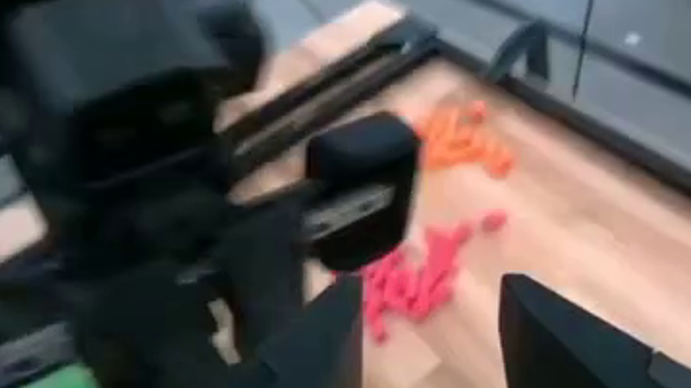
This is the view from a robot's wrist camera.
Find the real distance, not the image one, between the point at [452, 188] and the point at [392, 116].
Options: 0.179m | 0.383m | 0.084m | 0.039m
0.383m
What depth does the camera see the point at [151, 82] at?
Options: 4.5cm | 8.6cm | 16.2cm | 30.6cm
16.2cm
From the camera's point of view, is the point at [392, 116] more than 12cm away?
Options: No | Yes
Yes
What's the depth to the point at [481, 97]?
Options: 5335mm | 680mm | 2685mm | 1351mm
680mm
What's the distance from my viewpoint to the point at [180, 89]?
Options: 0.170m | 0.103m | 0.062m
0.170m
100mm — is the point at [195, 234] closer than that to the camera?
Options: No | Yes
No
